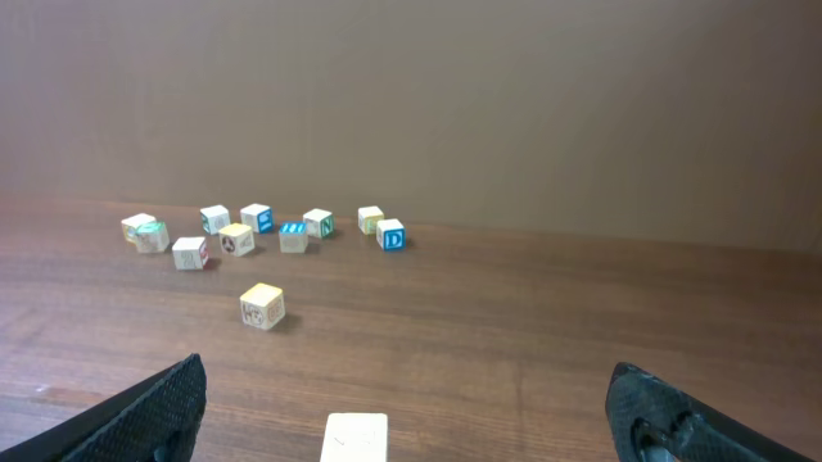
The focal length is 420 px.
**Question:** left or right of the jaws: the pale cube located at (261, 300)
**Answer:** Left

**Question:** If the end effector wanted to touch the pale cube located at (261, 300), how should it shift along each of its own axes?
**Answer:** 14.0 centimetres left; 15.3 centimetres down; 25.7 centimetres forward

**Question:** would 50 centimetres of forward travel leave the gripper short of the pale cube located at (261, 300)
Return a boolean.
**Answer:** False

